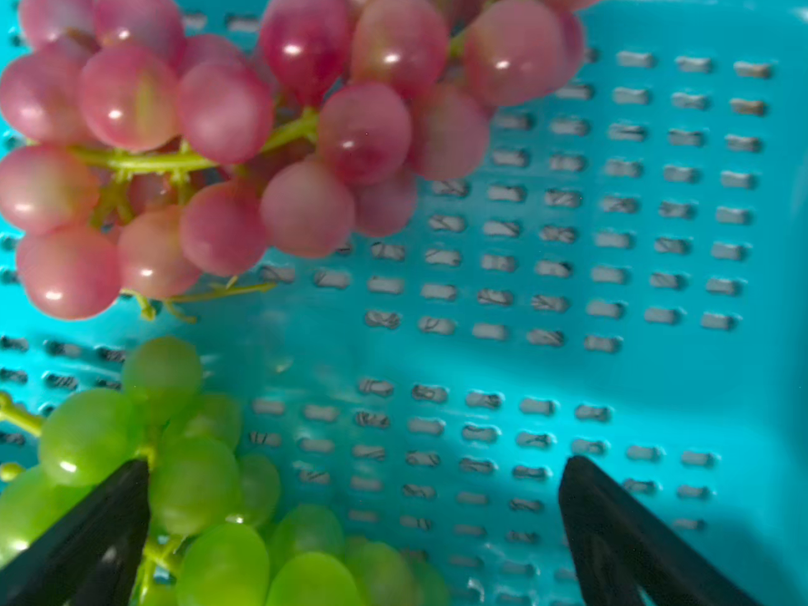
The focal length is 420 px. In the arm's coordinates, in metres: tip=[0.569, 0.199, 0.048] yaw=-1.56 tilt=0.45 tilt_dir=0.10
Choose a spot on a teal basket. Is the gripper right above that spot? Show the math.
Teal basket: pixel (662, 298)
Where the gripper would land: (356, 429)
Error right in the picture ≈ 0.084 m
Error up in the picture ≈ 0.037 m
Picture right, in the arm's axes = (cos(yaw), sin(yaw)) = (cos(-1.56), sin(-1.56)) = (0.011, -1.000)
Picture up, in the arm's axes = (-sin(yaw), cos(yaw)) = (1.000, 0.011)
Move = error right × picture right + error up × picture up = 0.084 × (0.011, -1.000) + 0.037 × (1.000, 0.011) = (0.038, -0.084) m
Target = tip + move = (0.569, 0.199) + (0.038, -0.084) = (0.607, 0.115) m
Length of the move = √(0.038² + (-0.084)²) = 0.092 m
Lined up (within 0.02 m)? 0.092 ≥ 0.02, so no
